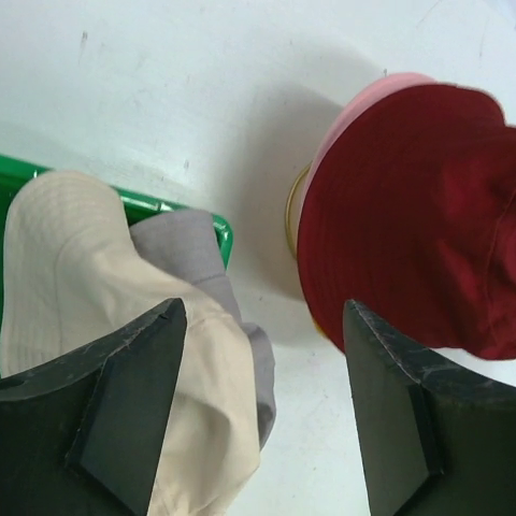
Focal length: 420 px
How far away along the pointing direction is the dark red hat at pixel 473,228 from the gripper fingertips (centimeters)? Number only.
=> 8.5
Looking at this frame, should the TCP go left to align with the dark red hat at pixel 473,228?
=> nope
